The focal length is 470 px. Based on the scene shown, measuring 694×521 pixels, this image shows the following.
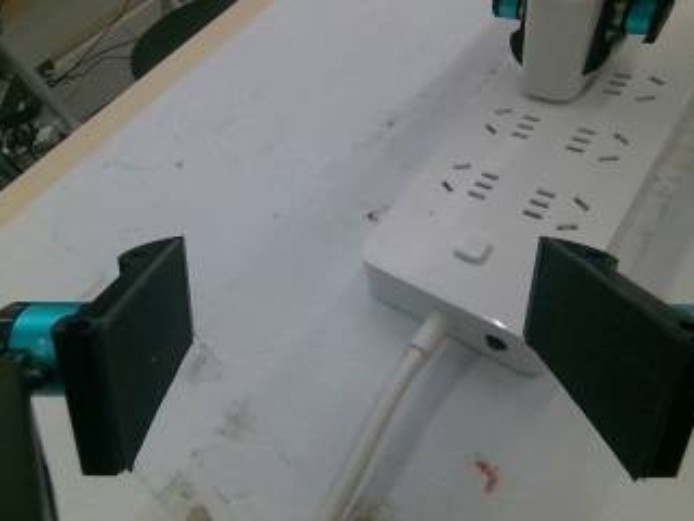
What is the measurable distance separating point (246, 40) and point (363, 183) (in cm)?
22.4

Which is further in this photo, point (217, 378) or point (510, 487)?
point (217, 378)

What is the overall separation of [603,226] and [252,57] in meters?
0.31

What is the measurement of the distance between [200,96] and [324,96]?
110 millimetres

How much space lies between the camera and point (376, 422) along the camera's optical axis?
0.604ft

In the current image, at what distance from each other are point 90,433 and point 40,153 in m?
1.89

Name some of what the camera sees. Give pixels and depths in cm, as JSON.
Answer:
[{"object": "charger", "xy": [558, 51], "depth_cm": 21.6}, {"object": "small red scrap", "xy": [486, 469], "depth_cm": 17.7}]

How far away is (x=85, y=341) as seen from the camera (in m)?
0.07

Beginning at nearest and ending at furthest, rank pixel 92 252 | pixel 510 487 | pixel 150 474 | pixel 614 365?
pixel 614 365 → pixel 510 487 → pixel 150 474 → pixel 92 252

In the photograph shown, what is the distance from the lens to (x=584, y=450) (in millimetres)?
174

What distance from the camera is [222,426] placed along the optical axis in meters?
0.21

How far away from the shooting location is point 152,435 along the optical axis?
0.694 feet

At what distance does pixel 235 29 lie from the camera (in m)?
0.44

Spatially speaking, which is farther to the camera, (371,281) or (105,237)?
(105,237)

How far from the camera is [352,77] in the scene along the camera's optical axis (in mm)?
339

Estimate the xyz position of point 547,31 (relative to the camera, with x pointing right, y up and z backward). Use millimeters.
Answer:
(88, 102, -214)

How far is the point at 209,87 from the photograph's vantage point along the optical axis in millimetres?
376

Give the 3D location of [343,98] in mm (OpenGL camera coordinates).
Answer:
(-3, 112, -327)
